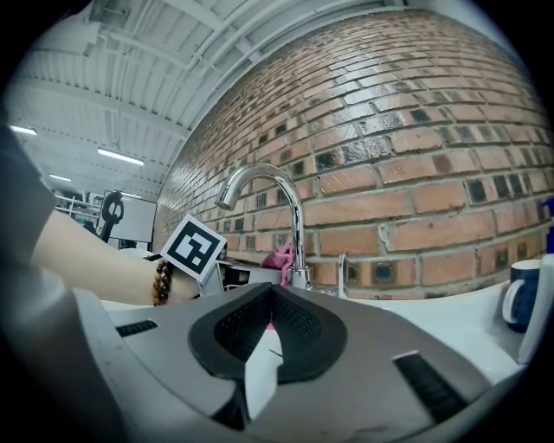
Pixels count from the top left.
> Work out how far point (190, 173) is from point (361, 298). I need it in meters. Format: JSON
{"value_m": 1.322}
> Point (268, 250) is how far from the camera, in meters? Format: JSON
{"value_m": 0.340}
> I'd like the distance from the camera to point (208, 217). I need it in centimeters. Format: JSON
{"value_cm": 59.3}
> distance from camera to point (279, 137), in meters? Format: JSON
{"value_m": 0.384}
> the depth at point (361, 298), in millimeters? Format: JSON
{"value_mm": 192}
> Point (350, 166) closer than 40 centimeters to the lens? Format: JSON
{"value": true}
